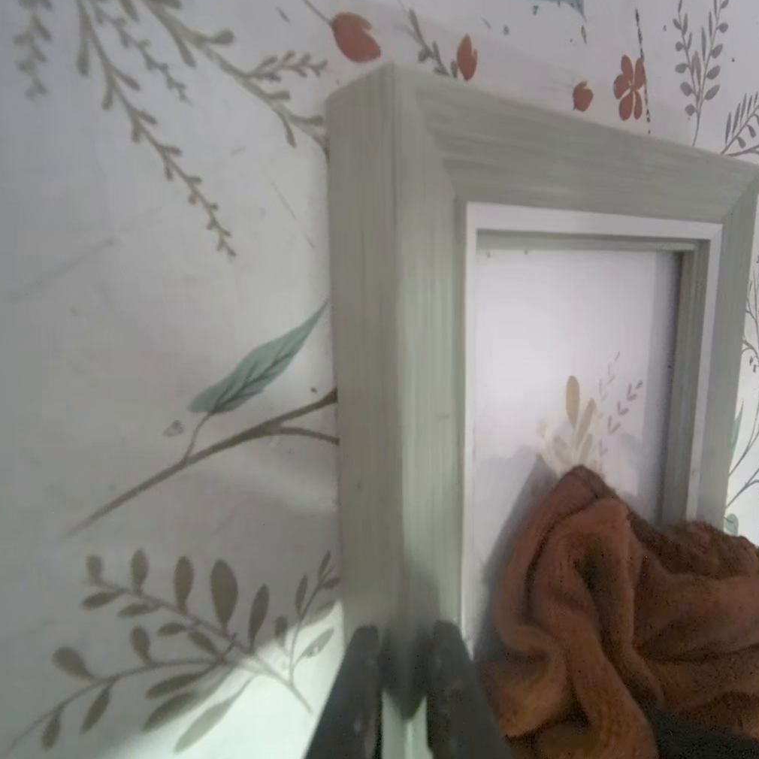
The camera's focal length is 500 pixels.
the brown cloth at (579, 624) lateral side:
right
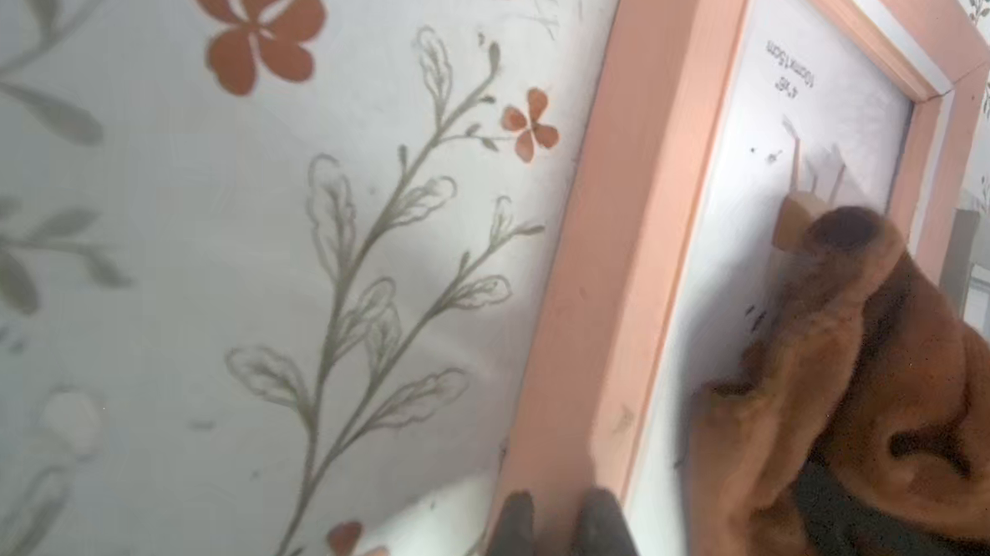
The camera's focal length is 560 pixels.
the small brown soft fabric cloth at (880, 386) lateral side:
right
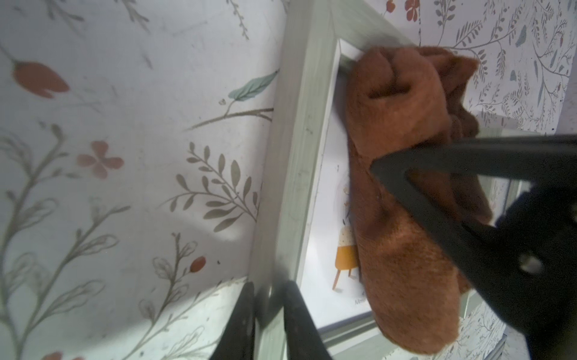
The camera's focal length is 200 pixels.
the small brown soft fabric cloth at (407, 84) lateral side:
right
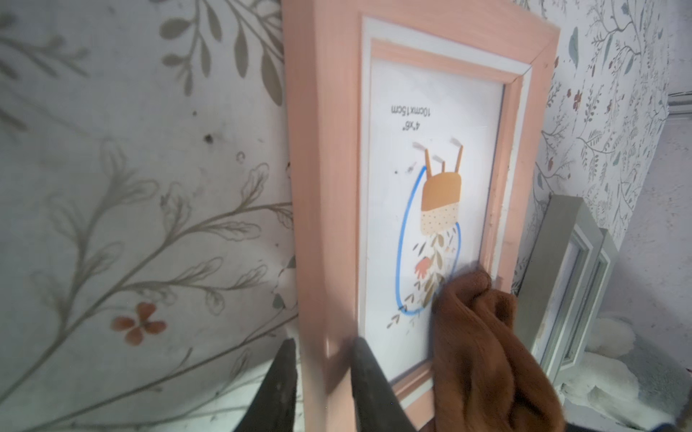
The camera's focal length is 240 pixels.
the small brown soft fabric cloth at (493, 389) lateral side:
right
